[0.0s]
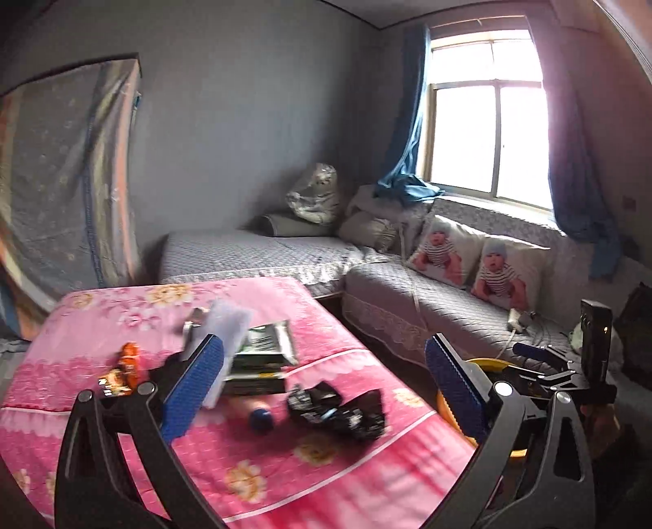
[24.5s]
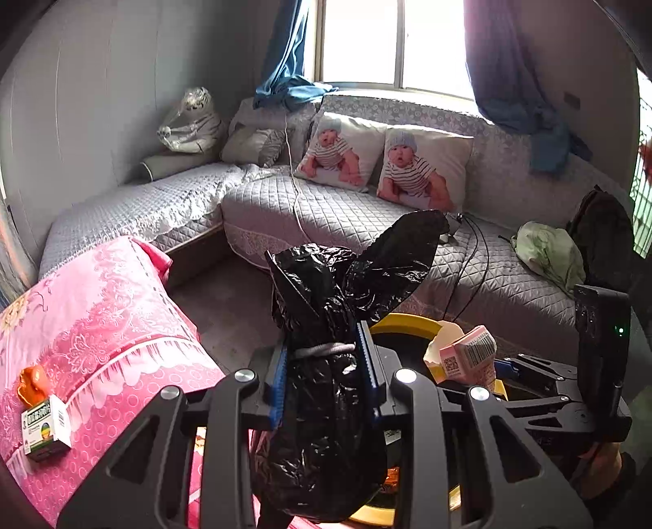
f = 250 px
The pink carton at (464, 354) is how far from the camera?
15.0 cm
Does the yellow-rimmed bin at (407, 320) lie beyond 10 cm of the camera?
yes
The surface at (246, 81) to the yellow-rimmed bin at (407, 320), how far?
235.6 cm
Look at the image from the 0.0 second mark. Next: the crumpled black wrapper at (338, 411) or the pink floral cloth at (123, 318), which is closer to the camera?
the crumpled black wrapper
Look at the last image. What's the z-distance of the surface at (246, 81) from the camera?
171.6 cm
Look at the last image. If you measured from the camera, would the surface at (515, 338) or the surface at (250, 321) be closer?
the surface at (515, 338)
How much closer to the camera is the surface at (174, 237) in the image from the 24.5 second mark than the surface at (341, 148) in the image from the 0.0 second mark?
135.7 cm
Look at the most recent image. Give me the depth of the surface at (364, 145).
104.7 cm
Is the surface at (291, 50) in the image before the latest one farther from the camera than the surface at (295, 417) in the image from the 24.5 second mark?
yes
